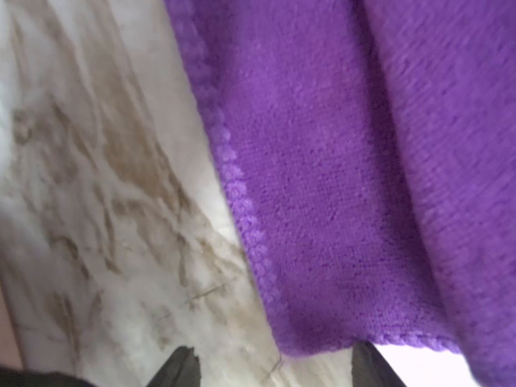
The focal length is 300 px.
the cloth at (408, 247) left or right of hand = right
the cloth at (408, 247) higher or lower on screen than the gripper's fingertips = higher
